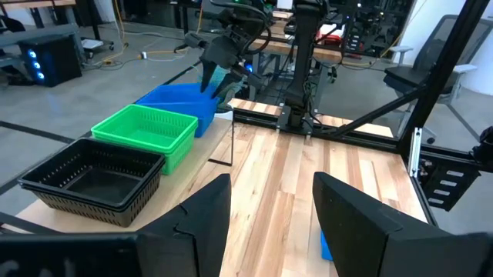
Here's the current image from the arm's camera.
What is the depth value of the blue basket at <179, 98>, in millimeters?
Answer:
601
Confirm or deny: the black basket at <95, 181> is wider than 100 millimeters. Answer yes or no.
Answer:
yes
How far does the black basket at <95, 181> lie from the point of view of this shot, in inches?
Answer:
15.9
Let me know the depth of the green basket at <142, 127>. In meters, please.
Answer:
0.518
